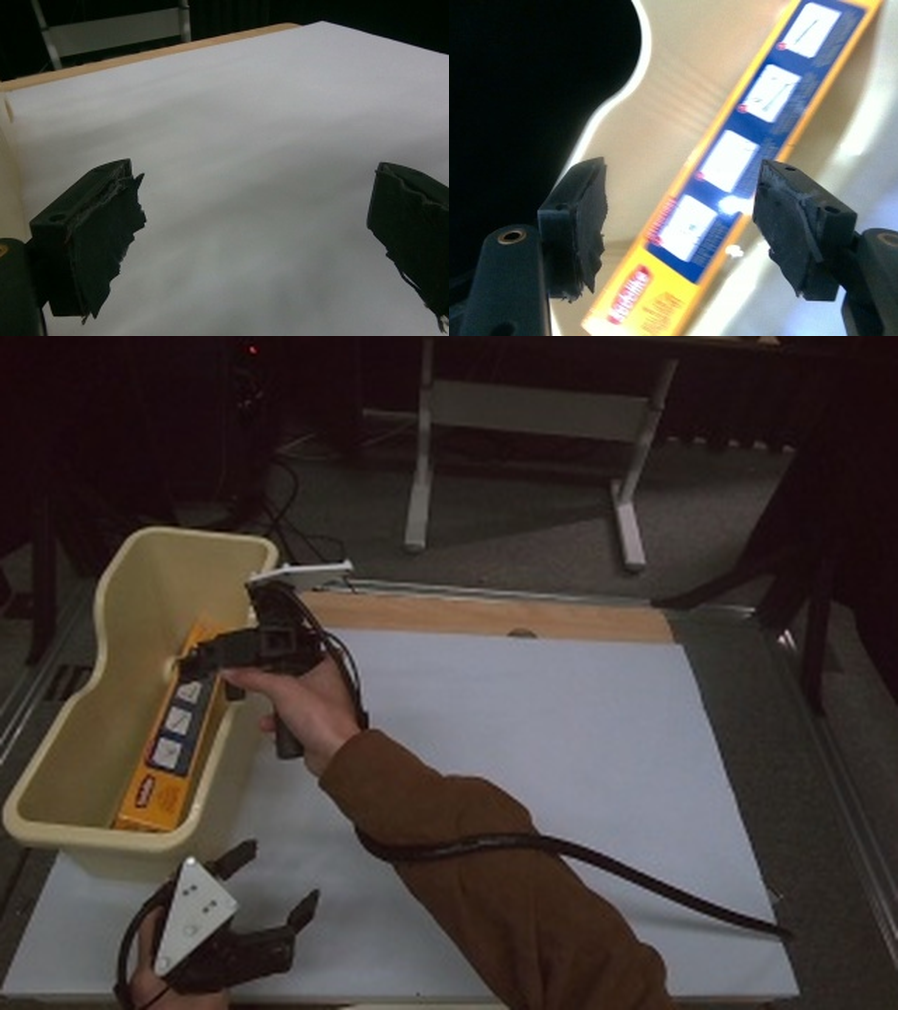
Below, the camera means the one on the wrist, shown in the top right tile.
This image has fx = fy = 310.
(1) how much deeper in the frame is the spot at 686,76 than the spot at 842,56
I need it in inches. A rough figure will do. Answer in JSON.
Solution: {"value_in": 2}
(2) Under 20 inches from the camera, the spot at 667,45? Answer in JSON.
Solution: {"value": true}
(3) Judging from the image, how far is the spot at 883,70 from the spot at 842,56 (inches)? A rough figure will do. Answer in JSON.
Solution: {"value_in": 3}
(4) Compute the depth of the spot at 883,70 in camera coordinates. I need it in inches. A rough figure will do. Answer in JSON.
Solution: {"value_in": 10}
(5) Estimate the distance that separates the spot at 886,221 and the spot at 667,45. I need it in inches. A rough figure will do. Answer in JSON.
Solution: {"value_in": 8}
